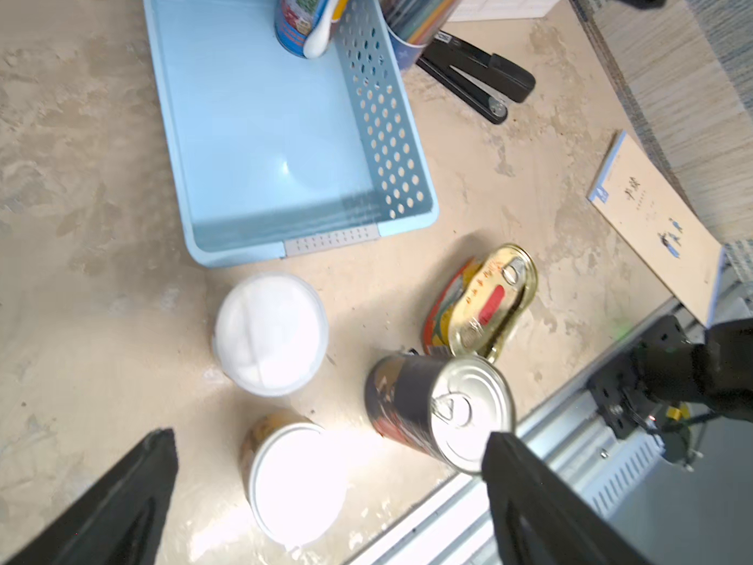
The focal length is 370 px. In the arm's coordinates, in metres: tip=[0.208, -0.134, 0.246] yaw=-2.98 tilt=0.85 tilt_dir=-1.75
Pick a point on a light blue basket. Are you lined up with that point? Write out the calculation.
Light blue basket: pixel (298, 163)
Spot straight below the gripper: (242, 398)
Gap right in the picture ≈ 0.039 m
Gap up in the picture ≈ 0.208 m
Picture right, in the arm's axes = (cos(yaw), sin(yaw)) = (cos(-2.98), sin(-2.98)) = (-0.987, -0.161)
Picture up, in the arm's axes = (-sin(yaw), cos(yaw)) = (0.161, -0.987)
Move = gap right * picture right + gap up * picture up = 0.039 * (-0.987, -0.161) + 0.208 * (0.161, -0.987) = (-0.005, -0.212) m
Goal = tip + move = (0.208, -0.134) + (-0.005, -0.212) = (0.203, -0.346) m
Distance to move = sqrt((-0.005)^2 + (-0.212)^2) = 0.212 m
Lined up (within 0.02 m)? 0.212 >= 0.02, so no
